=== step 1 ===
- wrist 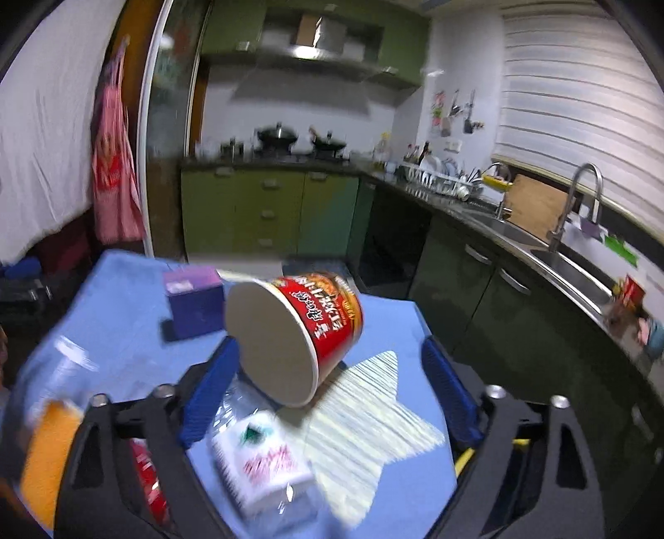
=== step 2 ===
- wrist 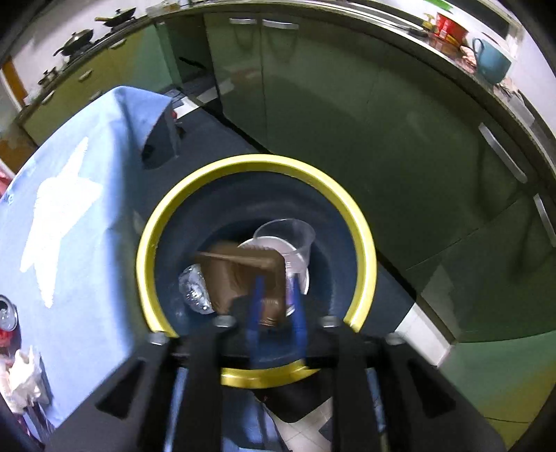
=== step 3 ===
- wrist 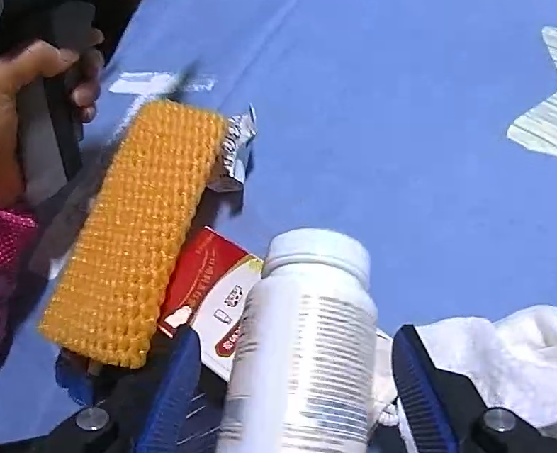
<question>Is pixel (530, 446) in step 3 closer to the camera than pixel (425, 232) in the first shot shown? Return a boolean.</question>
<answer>True</answer>
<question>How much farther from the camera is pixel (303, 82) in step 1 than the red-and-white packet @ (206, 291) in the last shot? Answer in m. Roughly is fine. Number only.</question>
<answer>1.5</answer>
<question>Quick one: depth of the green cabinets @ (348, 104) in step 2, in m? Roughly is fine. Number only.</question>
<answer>0.5</answer>
